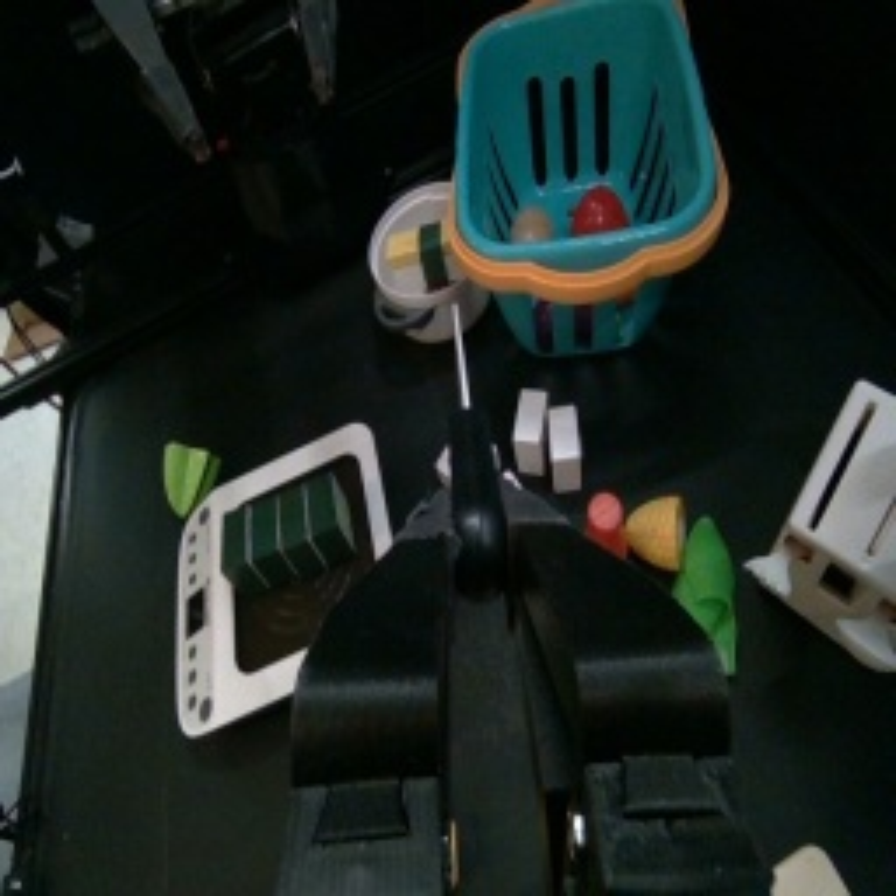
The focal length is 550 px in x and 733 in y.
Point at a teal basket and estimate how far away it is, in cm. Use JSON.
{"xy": [558, 99], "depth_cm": 50.9}
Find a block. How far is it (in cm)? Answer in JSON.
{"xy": [533, 404], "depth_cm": 41.1}
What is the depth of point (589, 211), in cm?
45.8
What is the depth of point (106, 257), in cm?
70.2
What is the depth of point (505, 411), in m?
0.457
